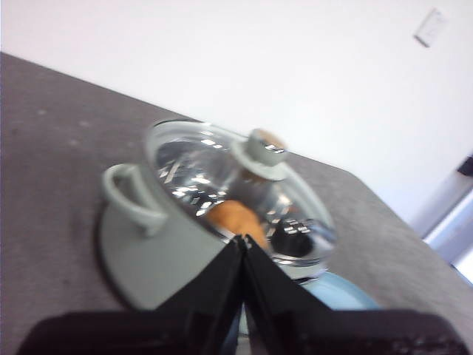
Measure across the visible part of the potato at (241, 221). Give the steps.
Actual size ≈ 6.6 cm
Opposite edges: (214, 207), (265, 235)
Apparent size = √((265 - 214)² + (235 - 207)²) = 58 px
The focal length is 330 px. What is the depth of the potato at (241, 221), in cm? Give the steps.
Depth = focal length × actual size / apparent size = 330 × 6.6 / 58 = 37.6 cm
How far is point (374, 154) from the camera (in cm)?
128.4
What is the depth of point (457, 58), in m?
1.15
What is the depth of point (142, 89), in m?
0.80
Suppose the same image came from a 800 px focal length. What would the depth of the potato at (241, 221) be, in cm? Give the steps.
Depth = focal length × actual size / apparent size = 800 × 6.6 / 58 = 91.0 cm
